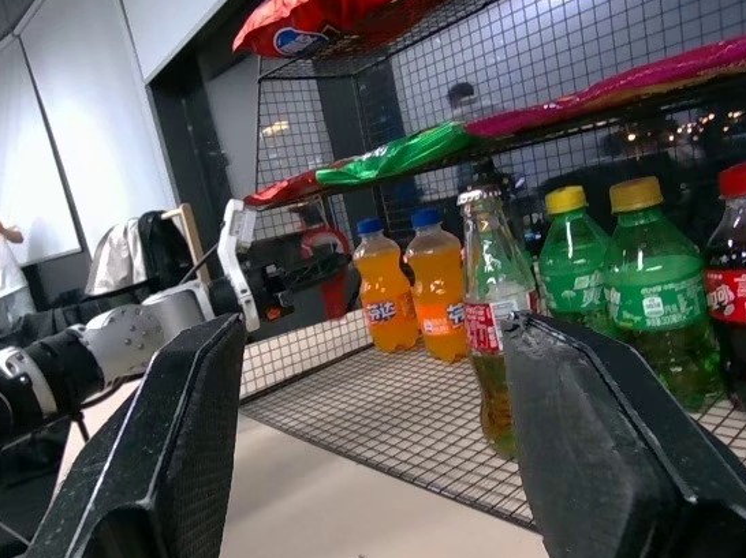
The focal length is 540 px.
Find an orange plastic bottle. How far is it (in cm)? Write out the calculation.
Location: (385, 291)
Edge pixels: (371, 218), (396, 349)
Size in the image = √((396 - 371)² + (349 - 218)²) = 133 px
True size ≈ 15.8 cm
Distance = focal length × true size / size in the image = 540 × 15.8 / 133 = 64.2 cm
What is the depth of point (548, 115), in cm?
28.4
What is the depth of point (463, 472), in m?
0.373
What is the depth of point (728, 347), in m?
0.338
